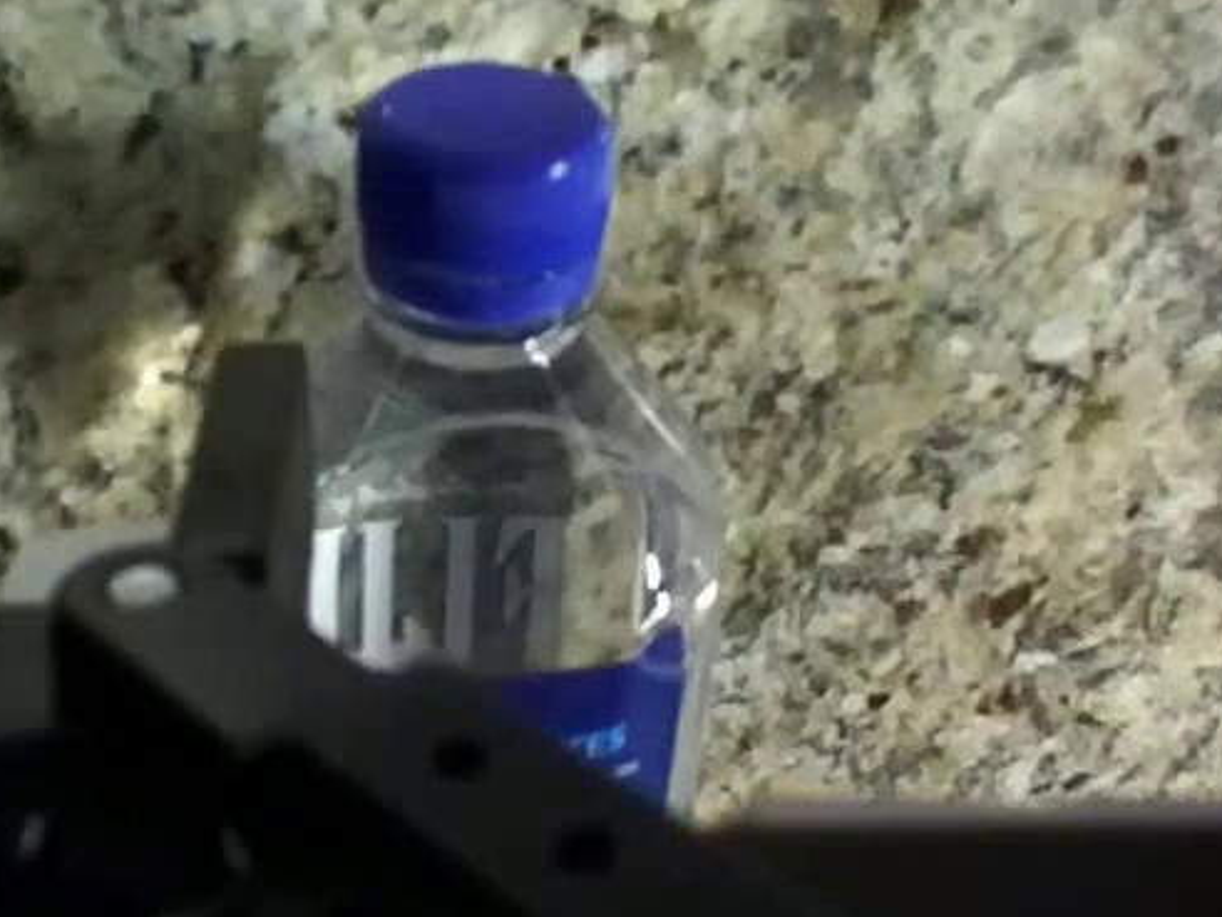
Query: Quick check: width of the blue cap near (490, 140)?
Result: Maybe 2.9cm.
Query: depth from camera for the blue cap near (490, 140)
Result: Approximately 20.5cm.
